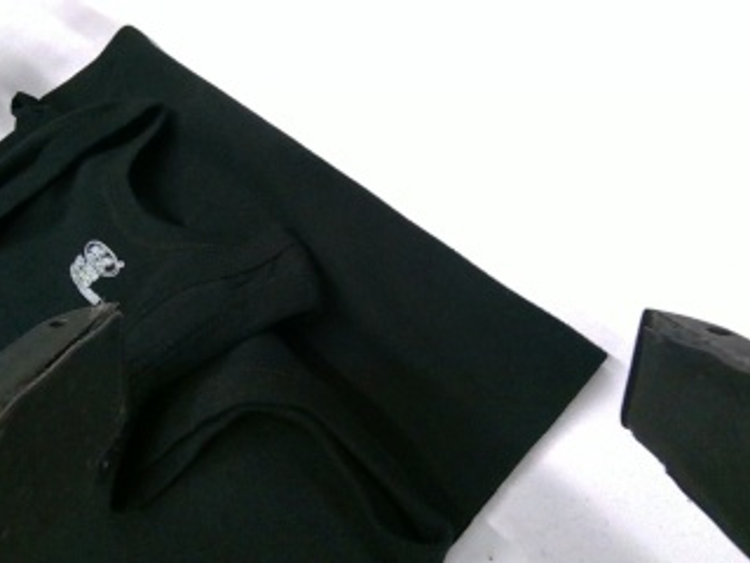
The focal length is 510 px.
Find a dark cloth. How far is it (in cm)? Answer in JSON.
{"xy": [355, 381], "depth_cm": 19.8}
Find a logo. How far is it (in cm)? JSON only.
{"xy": [97, 263], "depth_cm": 23.9}
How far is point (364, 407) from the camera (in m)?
0.192
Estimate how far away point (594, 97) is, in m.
0.232
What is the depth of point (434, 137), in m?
0.246
